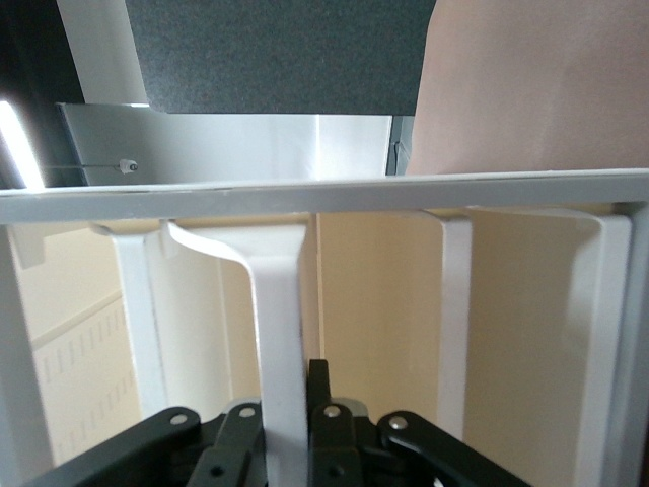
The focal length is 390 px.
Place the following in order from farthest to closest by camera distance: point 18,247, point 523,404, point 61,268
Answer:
point 523,404 > point 61,268 > point 18,247

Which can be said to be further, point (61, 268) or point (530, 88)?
point (530, 88)

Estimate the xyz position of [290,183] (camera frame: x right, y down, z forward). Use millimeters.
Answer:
(-14, -24, 149)

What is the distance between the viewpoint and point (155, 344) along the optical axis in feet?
0.54

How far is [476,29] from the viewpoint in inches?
14.69

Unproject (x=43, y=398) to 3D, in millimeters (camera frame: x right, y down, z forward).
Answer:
(-136, 72, 187)

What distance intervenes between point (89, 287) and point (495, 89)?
13.36 inches

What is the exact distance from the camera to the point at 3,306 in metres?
0.17

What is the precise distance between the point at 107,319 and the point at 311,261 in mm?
167

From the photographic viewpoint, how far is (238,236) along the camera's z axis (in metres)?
0.14

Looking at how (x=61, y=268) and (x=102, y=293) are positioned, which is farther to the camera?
(x=102, y=293)

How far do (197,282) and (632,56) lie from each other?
0.24 m

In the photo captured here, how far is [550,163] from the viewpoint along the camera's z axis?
0.25 m

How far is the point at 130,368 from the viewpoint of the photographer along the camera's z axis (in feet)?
0.93

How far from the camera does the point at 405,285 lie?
252mm

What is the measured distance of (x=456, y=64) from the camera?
1.378 feet

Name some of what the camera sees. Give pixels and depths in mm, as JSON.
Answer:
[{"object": "white drawer handle", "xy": [279, 325], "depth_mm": 111}]

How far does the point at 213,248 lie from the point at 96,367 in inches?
6.53
